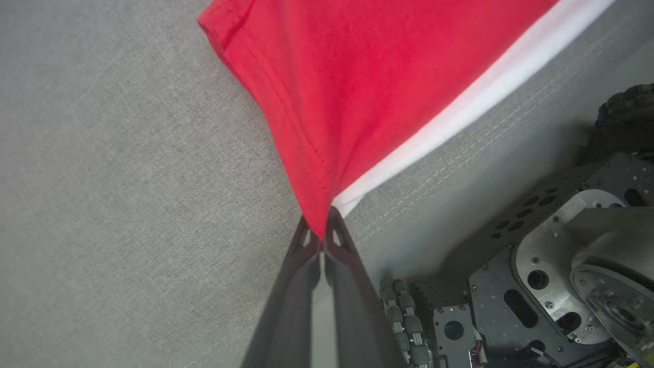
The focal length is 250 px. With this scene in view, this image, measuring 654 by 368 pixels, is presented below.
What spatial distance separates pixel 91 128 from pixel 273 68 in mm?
130

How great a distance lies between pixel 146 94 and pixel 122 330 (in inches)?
6.17

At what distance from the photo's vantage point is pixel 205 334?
6.31 inches

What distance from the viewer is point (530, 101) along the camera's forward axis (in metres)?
0.153

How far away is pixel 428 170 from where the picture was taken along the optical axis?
155 mm

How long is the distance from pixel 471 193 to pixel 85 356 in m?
0.283

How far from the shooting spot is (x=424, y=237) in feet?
0.523

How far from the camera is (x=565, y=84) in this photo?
5.94 inches

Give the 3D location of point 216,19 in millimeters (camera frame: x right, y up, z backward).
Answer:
(-62, 100, -137)

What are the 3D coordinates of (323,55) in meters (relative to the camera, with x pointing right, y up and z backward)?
(-0.002, 0.076, -0.133)

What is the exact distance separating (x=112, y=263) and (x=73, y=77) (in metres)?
0.130

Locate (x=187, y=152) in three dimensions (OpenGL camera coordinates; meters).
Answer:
(-0.087, 0.028, -0.156)

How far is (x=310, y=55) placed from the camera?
0.132 meters

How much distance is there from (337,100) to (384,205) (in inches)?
2.72

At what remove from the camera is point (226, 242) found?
158mm

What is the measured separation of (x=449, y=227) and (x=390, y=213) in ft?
0.129

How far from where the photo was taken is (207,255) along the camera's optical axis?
0.520 ft

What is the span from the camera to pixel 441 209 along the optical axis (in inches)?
6.23
